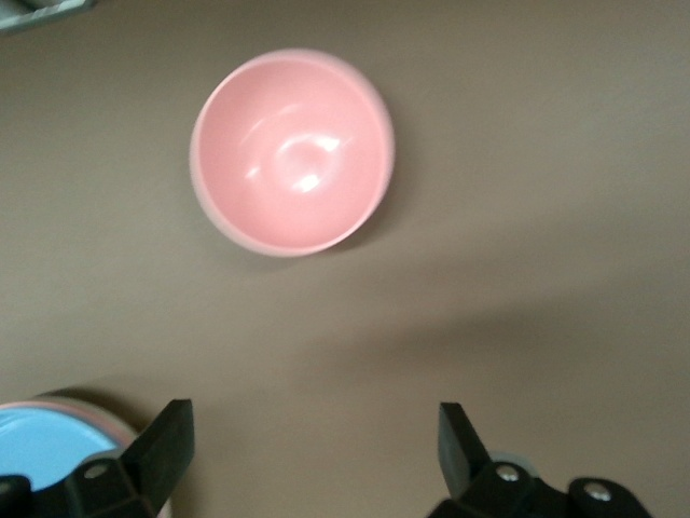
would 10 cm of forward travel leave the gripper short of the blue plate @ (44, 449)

Yes

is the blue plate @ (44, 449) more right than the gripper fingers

No

